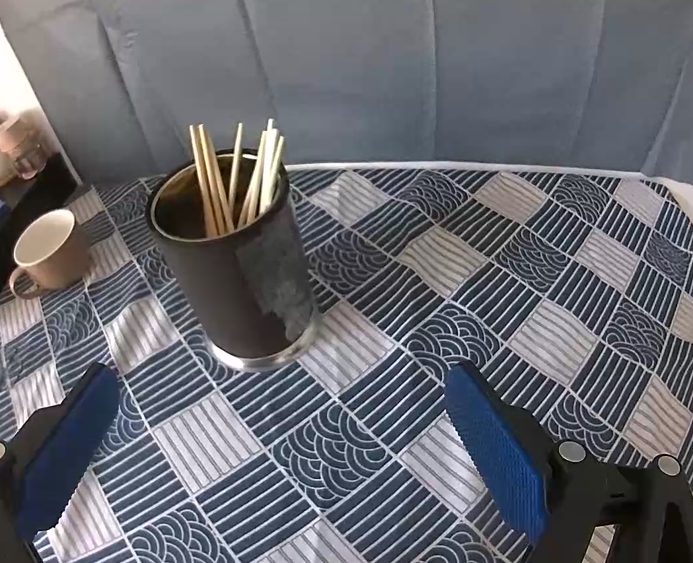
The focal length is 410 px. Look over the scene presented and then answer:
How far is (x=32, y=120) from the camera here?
1.577 feet

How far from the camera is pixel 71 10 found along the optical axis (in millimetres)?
345

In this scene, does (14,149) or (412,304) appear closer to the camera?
(412,304)

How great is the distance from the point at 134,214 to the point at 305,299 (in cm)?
33.1

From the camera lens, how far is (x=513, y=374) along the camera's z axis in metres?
0.343

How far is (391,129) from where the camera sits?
48.8 centimetres

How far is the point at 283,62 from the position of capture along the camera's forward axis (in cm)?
42.1

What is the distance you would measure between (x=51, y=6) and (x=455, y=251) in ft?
1.980

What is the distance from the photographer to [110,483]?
0.287m

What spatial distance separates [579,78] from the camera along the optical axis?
1.290ft

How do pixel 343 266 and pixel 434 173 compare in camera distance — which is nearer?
pixel 343 266

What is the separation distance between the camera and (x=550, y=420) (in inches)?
12.26

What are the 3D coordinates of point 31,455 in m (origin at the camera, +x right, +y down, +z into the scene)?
(-0.065, 0.040, 0.062)

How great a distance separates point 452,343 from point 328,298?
0.434 feet

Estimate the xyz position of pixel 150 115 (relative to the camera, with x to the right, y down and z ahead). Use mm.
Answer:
(-267, -232, 483)

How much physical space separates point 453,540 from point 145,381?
31.3 cm

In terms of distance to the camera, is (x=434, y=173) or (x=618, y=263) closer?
(x=618, y=263)

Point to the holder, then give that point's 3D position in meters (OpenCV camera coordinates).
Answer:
(238, 276), at (-0.073, -0.003, 0.271)
